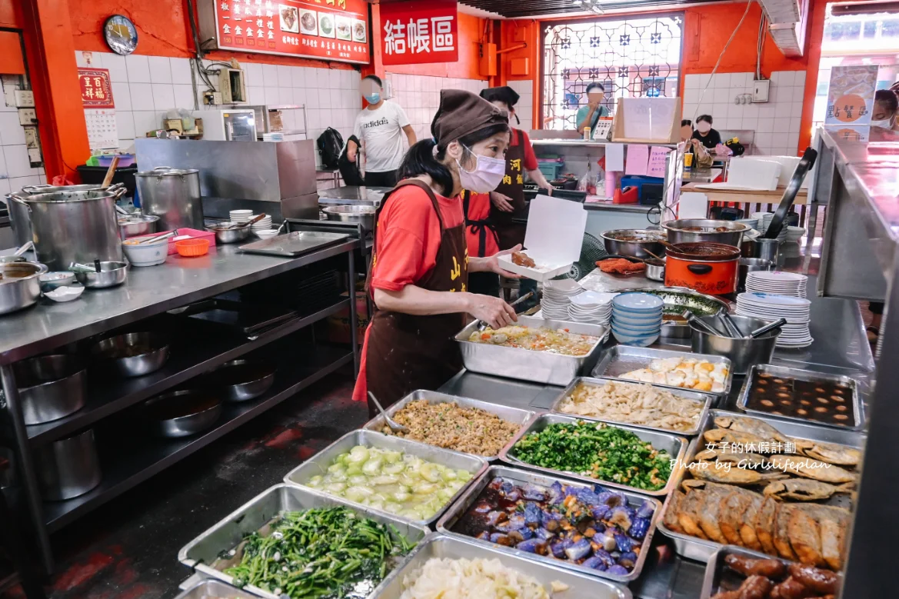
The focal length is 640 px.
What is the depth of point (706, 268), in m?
2.871
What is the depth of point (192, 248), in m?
3.955
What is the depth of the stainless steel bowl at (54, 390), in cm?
264.1
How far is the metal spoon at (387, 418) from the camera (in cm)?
189.7
